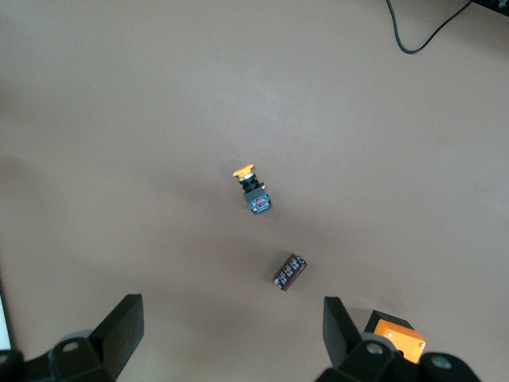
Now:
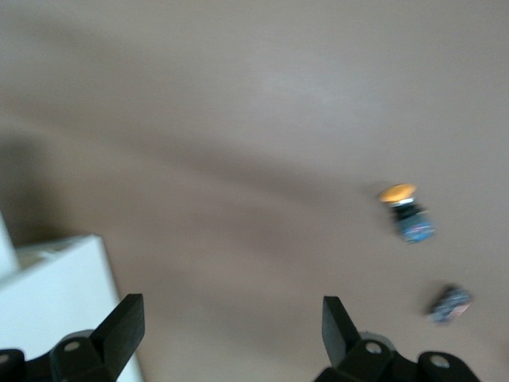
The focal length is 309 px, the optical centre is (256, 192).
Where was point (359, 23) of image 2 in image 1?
[217, 28]
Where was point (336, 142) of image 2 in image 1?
[197, 124]
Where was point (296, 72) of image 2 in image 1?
[165, 63]
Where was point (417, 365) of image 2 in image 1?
on the gripper
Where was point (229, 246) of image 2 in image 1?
[104, 211]
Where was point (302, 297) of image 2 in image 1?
[167, 261]
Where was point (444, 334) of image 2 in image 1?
[290, 300]
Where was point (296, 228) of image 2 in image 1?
[163, 197]
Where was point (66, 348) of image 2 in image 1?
on the gripper
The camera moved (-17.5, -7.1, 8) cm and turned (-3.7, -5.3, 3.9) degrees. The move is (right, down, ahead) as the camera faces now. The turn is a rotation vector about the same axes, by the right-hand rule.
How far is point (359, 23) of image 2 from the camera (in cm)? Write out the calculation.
In image 1: (217, 28)
Lens distortion: small
With the camera's turn undone = (217, 28) rotated by (3.7, 5.3, -3.9) degrees = (233, 5)
Disparity in x = 233 - 359 = -126 px
Pixels from centre = 233 - 256 = -23 px
Depth = (focal length · move right - pixels from centre · move ahead) / disparity = (309 · (-17.5) - (-23) · 8) / (-126) = (-5407.5 - (-184)) / (-126) = -5223.5 / (-126) = 41.5 cm
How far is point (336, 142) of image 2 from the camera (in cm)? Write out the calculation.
In image 1: (197, 124)
Lens distortion: small
With the camera's turn undone = (197, 124) rotated by (3.7, 5.3, -3.9) degrees = (220, 107)
Disparity in x = 220 - 336 = -116 px
Pixels from centre = 220 - 256 = -36 px
Depth = (focal length · move right - pixels from centre · move ahead) / disparity = (309 · (-17.5) - (-36) · 8) / (-116) = (-5407.5 - (-288)) / (-116) = -5119.5 / (-116) = 44.1 cm
